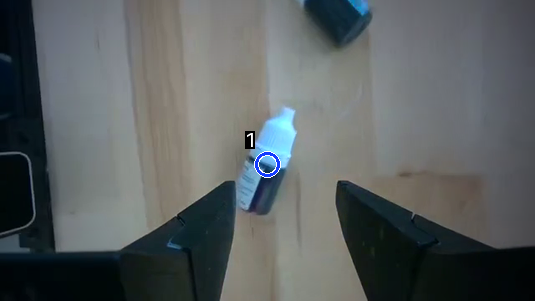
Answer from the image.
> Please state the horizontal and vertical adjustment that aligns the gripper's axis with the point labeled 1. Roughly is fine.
Left: 1 cm, up: 1 cm
